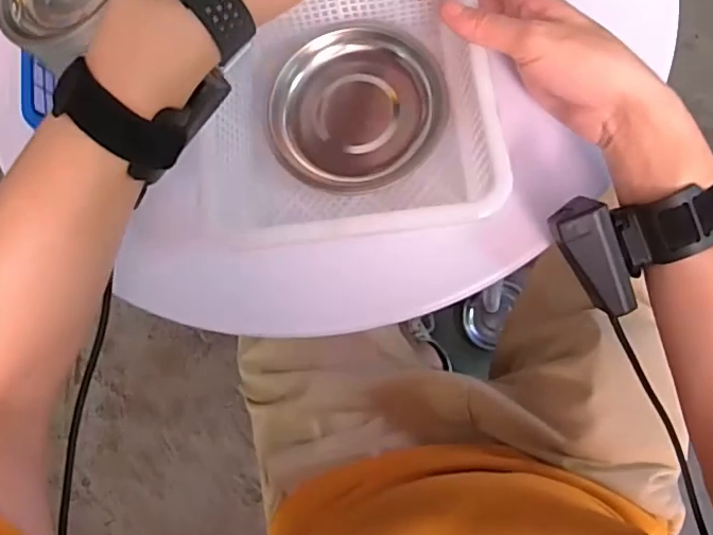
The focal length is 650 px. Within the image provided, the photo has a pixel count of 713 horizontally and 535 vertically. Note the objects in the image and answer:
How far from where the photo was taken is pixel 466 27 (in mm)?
338

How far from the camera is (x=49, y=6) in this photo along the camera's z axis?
0.365 m

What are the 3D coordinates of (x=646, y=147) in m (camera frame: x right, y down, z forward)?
(0.155, -0.059, 0.320)

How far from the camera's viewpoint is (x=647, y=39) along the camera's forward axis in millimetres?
403

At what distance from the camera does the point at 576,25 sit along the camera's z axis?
318mm

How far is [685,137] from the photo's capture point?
0.308m

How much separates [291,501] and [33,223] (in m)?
0.399

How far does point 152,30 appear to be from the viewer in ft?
0.805

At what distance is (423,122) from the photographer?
40.4cm

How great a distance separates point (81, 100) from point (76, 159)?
0.026m

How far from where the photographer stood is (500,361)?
0.649 metres

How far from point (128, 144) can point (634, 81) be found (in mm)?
252

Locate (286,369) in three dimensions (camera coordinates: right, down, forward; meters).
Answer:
(-0.066, 0.099, 0.616)

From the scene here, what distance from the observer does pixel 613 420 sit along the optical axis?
1.621ft

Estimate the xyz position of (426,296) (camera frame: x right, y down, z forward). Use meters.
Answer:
(0.043, 0.019, 0.405)
